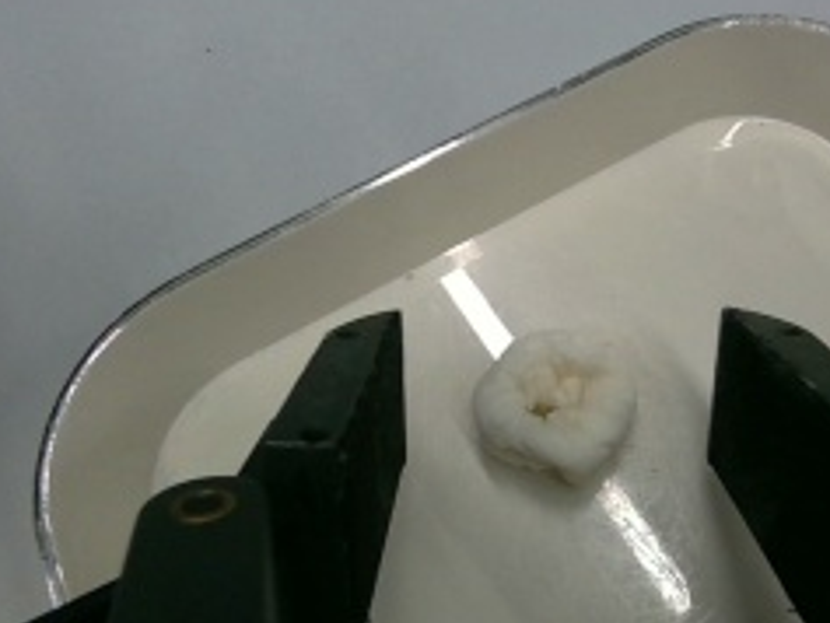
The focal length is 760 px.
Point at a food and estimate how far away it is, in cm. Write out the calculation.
Pixel: (555, 393)
Edges: (484, 374), (627, 422)
Span in pixels = sqrt((627 - 484)**2 + (422 - 374)**2) = 151 px
Physical span ~ 2.2 cm
Distance = focal length * physical span / span in pixels = 760 * 2.2 / 151 = 11.1 cm
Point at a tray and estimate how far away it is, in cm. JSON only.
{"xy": [751, 169], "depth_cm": 13.8}
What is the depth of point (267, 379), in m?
0.127
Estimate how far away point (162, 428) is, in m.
0.121
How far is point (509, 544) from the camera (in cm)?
11.0
